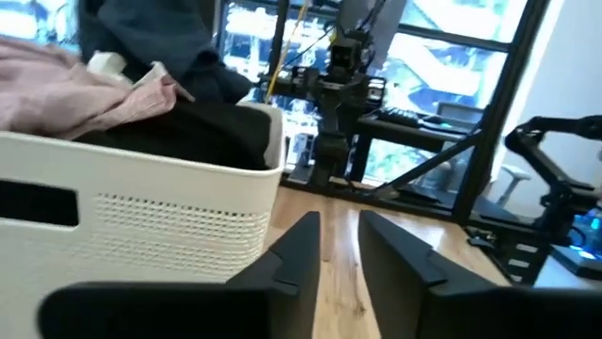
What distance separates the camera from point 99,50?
28.1 centimetres

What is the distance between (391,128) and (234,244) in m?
1.147

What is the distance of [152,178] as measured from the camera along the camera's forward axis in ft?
0.541

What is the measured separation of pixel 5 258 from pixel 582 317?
0.827 feet

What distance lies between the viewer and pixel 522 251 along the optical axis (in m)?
0.865

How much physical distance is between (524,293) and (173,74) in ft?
0.927

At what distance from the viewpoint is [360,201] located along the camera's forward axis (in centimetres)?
87.1

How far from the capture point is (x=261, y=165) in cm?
29.0

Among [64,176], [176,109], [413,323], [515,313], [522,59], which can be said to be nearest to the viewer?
[515,313]

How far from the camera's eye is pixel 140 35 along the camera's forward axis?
267mm

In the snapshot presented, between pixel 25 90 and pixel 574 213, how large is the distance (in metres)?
1.074

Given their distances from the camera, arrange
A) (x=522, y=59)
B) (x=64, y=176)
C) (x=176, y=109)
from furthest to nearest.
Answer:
1. (x=522, y=59)
2. (x=176, y=109)
3. (x=64, y=176)

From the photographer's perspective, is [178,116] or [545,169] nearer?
[178,116]

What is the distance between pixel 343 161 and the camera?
0.794 m

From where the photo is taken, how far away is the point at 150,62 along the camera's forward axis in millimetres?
262

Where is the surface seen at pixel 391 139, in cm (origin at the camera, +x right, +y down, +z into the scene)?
(36.4, -13.4, 126.2)

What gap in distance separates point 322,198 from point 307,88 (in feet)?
1.143

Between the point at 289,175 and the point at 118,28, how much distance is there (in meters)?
0.659

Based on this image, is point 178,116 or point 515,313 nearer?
point 515,313

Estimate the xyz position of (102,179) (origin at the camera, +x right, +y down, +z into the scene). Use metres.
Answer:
(-0.109, 0.004, 0.163)

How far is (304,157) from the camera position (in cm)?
100.7

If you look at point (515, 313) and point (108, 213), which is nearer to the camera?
point (515, 313)

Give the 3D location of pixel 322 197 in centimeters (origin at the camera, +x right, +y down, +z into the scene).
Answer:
(5.2, 7.1, 86.3)
